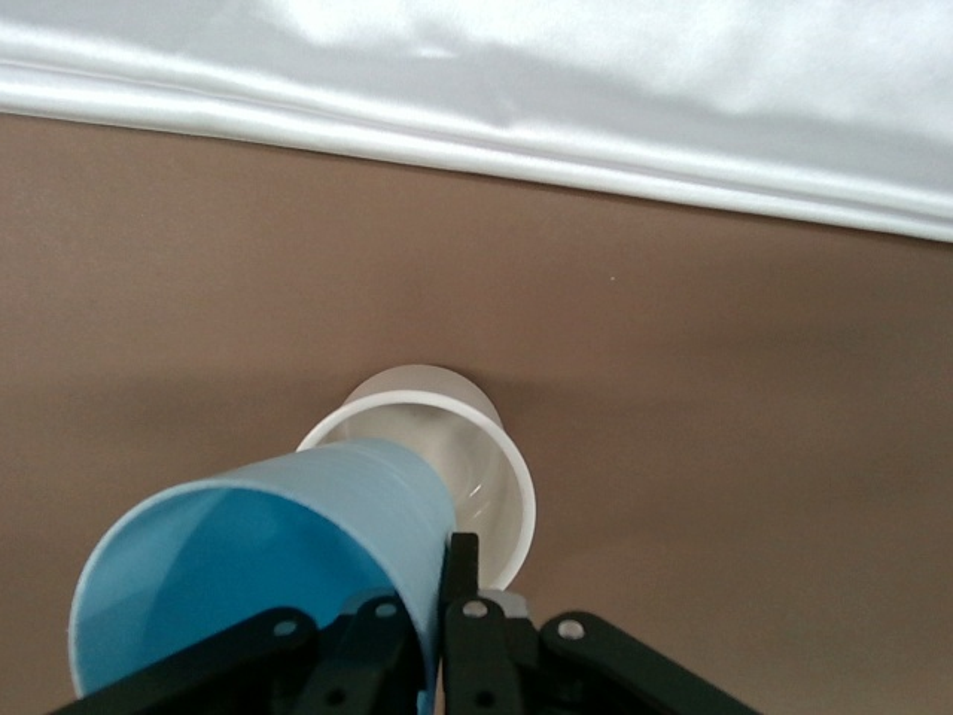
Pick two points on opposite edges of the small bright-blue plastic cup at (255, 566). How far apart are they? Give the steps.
Physical span ≈ 7.5 cm
Endpoints: (86, 568), (440, 565)
Apparent span = √((440 - 86)² + (568 - 565)²) = 354 px
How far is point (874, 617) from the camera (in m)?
0.326
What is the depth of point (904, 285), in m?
0.294
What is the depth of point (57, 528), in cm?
29.2
